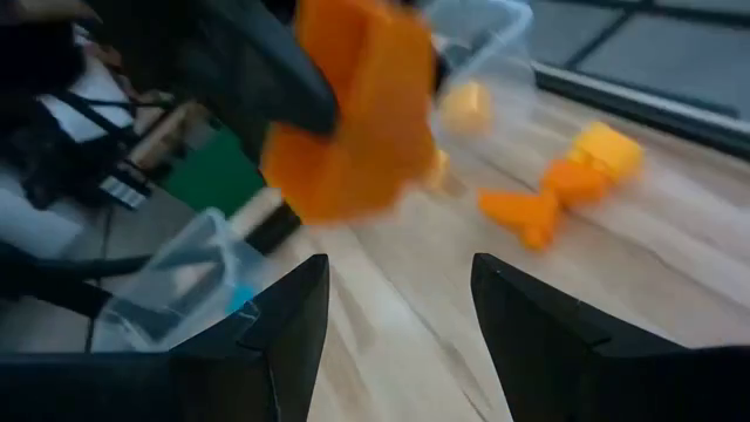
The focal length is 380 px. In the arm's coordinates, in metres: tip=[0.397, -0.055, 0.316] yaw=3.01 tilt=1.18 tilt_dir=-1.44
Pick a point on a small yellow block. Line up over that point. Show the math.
Small yellow block: at (605, 150)
Spot straight below the gripper: below the picture
Gap right in the picture ≈ 0.116 m
Gap up in the picture ≈ 0.272 m
Picture right, in the arm's axes = (cos(yaw), sin(yaw)) = (cos(3.01), sin(3.01)) = (-0.991, 0.131)
Picture up, in the arm's axes = (-sin(yaw), cos(yaw)) = (-0.131, -0.991)
Move = gap right × picture right + gap up × picture up = 0.116 × (-0.991, 0.131) + 0.272 × (-0.131, -0.991) = (-0.151, -0.254) m
Goal = tip + move = (0.397, -0.055) + (-0.151, -0.254) = (0.246, -0.309) m
Length of the move = √((-0.151)² + (-0.254)²) = 0.295 m
Already lined up (within 0.02 m)? 0.295 ≥ 0.02, so no
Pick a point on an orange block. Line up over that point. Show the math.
Orange block: at (579, 185)
Spot straight below the gripper: below the picture
Gap right in the picture ≈ 0.076 m
Gap up in the picture ≈ 0.240 m
Picture right, in the arm's axes = (cos(yaw), sin(yaw)) = (cos(3.01), sin(3.01)) = (-0.991, 0.131)
Picture up, in the arm's axes = (-sin(yaw), cos(yaw)) = (-0.131, -0.991)
Move = gap right × picture right + gap up × picture up = 0.076 × (-0.991, 0.131) + 0.240 × (-0.131, -0.991) = (-0.107, -0.228) m
Goal = tip + move = (0.397, -0.055) + (-0.107, -0.228) = (0.290, -0.283) m
Length of the move = √((-0.107)² + (-0.228)²) = 0.252 m
Already lined up (within 0.02 m)? 0.252 ≥ 0.02, so no
